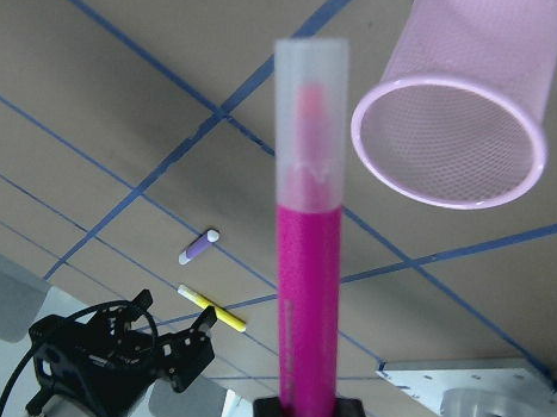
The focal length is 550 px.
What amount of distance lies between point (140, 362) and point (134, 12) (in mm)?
309

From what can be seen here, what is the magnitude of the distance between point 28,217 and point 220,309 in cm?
36.4

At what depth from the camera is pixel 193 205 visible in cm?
64.1

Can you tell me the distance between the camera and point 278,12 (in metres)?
0.363

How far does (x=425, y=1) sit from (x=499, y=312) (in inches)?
14.82

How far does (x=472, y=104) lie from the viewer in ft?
1.031

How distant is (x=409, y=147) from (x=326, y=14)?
0.108 metres

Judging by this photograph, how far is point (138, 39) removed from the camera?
1.451 ft

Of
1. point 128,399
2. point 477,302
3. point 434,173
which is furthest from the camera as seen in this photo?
point 477,302

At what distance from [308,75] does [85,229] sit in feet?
2.667

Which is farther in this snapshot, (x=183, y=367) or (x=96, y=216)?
(x=96, y=216)

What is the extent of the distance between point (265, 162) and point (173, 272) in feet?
1.333

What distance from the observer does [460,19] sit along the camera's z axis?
0.828ft

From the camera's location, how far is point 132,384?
1.667ft

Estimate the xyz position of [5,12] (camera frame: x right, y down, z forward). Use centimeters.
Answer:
(-23.8, -17.1, 48.4)

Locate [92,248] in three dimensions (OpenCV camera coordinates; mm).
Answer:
(-314, 68, 926)

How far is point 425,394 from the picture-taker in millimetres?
803

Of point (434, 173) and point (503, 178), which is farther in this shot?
point (434, 173)

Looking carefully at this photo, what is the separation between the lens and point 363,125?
10.85 inches

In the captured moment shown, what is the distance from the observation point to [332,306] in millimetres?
131

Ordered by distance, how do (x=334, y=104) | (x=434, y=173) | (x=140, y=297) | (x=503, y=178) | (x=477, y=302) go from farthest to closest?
(x=140, y=297), (x=477, y=302), (x=434, y=173), (x=503, y=178), (x=334, y=104)

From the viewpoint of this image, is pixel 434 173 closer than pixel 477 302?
Yes

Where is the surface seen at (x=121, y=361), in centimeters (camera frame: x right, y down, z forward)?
(-15.2, 14.8, 52.4)
